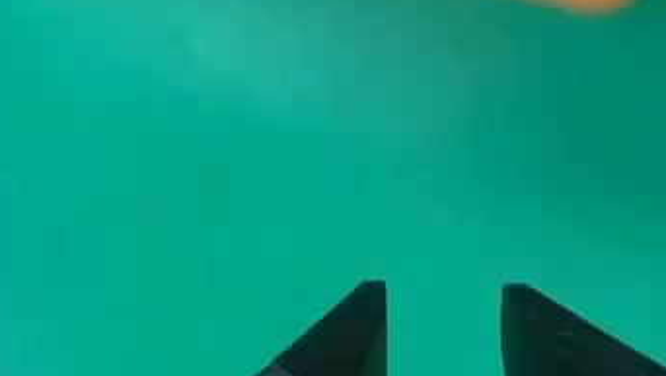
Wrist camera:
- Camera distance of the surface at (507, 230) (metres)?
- 0.19 metres
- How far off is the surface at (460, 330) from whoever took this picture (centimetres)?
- 20 centimetres
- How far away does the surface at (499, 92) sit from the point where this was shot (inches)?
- 7 inches
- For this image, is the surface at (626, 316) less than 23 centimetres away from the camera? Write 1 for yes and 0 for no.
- 1
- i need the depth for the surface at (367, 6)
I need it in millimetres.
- 195 millimetres
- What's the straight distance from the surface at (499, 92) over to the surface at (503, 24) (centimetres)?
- 2 centimetres
